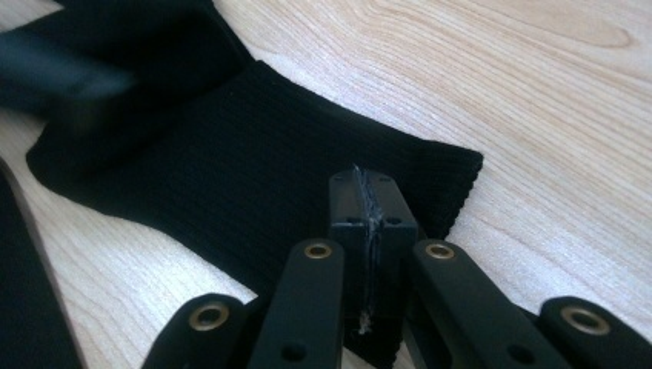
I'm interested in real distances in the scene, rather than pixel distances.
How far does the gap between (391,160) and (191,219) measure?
0.06 m

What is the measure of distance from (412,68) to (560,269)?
3.51 inches

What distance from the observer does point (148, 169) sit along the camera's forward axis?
0.11m

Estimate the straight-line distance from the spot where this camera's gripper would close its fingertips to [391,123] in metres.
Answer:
0.04

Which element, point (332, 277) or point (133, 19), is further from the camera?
point (133, 19)

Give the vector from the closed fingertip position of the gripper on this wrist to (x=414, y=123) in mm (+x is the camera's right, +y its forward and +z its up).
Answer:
(25, 14, 29)

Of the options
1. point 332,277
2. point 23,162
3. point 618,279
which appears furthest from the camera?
point 23,162

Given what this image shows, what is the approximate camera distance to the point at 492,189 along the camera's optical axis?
0.12 m

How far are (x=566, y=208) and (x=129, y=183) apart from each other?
144 millimetres

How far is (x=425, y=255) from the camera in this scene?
0.07 meters

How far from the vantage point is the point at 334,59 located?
140 mm

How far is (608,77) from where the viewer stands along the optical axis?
12.7 cm

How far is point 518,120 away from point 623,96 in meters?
0.04

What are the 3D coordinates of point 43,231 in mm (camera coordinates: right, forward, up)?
(-104, 123, -18)

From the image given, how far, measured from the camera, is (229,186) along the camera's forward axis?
0.331 feet

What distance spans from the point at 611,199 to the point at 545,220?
24 mm

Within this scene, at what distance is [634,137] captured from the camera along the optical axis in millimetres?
118

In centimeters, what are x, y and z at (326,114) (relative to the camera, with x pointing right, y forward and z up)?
(0.0, 11.3, 2.4)

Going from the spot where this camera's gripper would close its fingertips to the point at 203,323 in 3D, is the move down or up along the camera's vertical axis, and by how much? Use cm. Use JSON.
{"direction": "down", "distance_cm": 1.8}

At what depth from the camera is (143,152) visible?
113 mm

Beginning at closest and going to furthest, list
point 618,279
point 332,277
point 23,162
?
point 332,277 → point 618,279 → point 23,162

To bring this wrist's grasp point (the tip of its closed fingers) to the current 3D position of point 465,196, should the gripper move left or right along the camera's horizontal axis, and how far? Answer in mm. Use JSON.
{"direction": "right", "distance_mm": 32}

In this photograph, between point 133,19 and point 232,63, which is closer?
point 133,19

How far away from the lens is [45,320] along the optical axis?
11.0 centimetres

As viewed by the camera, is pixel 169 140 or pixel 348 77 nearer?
pixel 169 140

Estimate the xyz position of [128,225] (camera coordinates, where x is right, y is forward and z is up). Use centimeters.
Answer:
(-7.2, 12.1, -1.5)

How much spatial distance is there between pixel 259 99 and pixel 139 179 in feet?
0.16
